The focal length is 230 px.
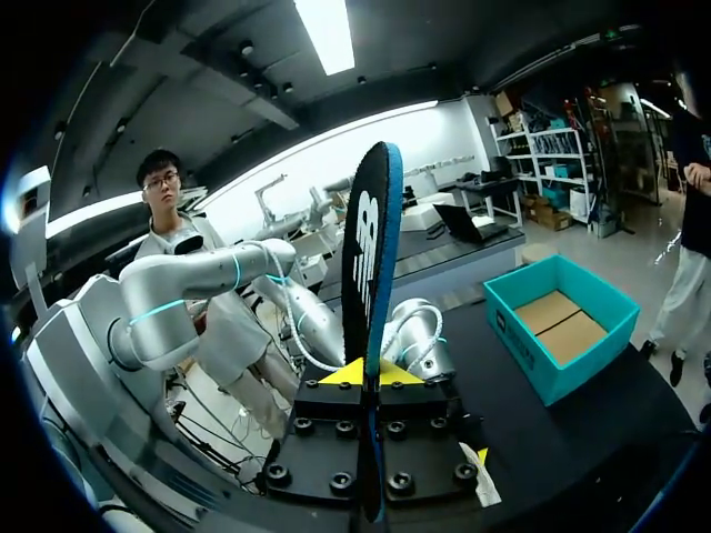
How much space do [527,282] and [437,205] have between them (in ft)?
3.027

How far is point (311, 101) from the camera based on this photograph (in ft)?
11.989

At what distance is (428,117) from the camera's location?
3.853 meters

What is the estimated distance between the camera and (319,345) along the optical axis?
0.535 meters

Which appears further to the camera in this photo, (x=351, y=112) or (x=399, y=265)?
(x=351, y=112)

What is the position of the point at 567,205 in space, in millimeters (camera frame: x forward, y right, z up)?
(2612, 3046, 1057)

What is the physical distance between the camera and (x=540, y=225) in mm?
2878

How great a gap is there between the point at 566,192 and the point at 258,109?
189.76 inches

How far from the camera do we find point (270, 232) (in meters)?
1.690

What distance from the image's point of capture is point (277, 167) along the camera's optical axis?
4.231m

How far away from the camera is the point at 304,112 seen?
149.99 inches

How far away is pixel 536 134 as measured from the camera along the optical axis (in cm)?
247.3

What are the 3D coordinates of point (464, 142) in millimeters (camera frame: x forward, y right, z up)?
(3983, 1881, 2676)

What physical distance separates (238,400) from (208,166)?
544.6cm

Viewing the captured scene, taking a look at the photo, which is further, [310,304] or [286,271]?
[286,271]

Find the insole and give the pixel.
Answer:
(367, 300)

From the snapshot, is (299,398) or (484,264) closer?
(299,398)

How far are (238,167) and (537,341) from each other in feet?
18.261
